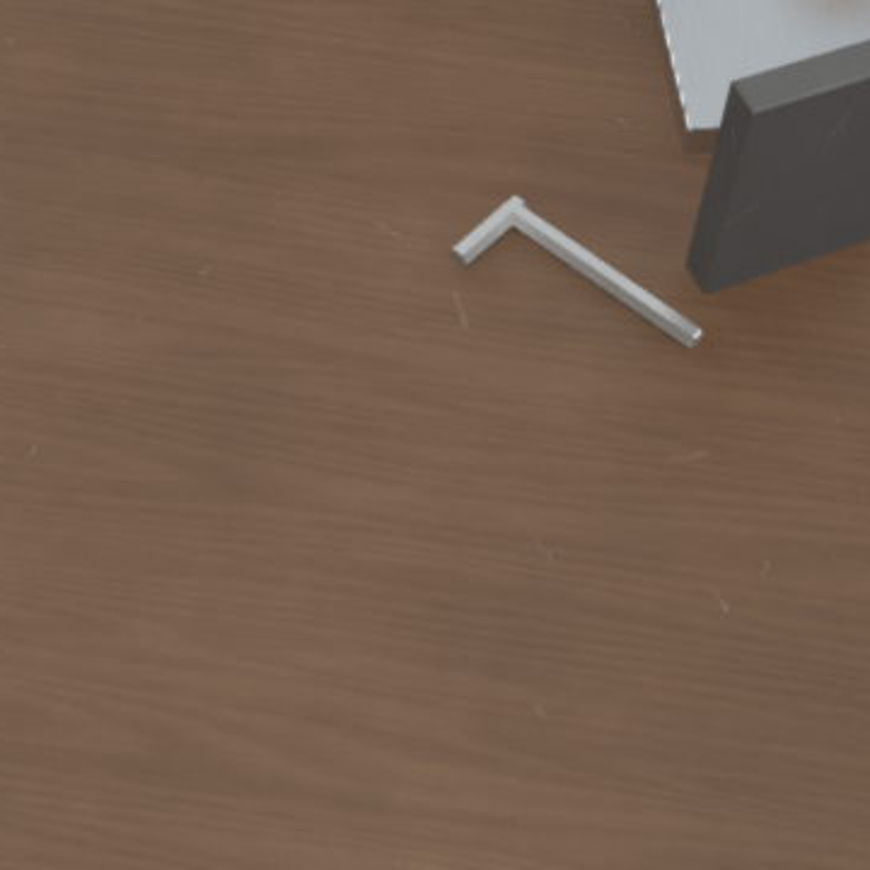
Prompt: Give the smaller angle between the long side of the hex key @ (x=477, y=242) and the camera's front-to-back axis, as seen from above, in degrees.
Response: 50

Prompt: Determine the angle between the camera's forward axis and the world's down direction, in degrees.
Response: 32

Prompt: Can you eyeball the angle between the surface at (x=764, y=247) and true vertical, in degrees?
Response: 0

